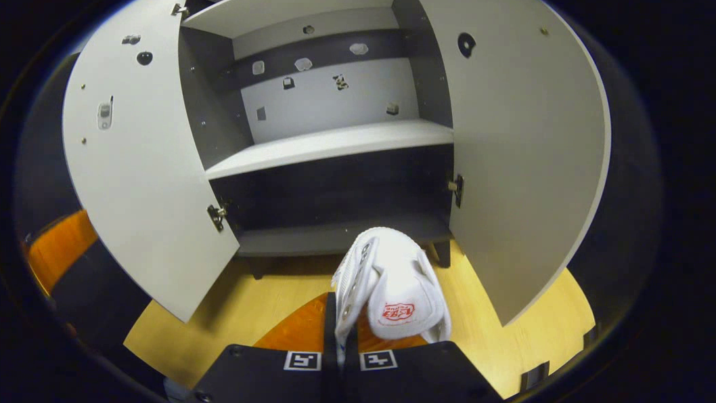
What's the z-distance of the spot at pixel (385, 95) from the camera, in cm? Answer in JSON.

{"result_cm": 53.2}

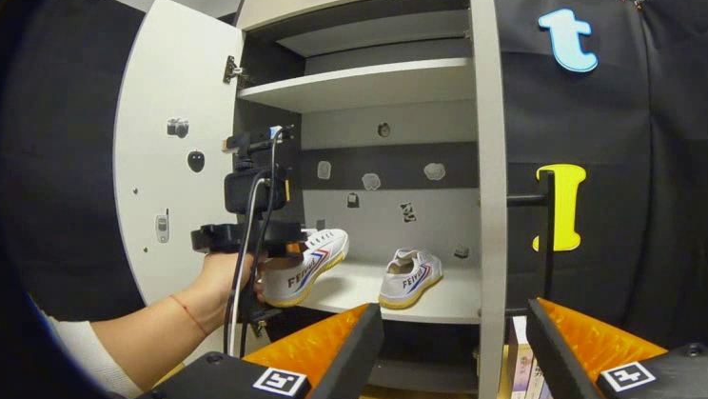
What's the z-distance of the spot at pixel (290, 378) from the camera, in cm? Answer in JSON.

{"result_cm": 8.0}

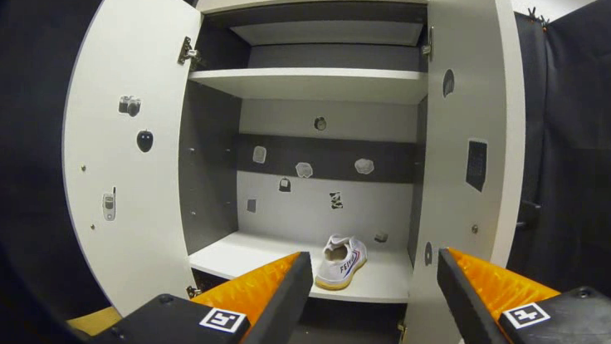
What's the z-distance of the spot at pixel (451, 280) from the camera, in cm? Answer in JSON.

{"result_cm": 11.0}

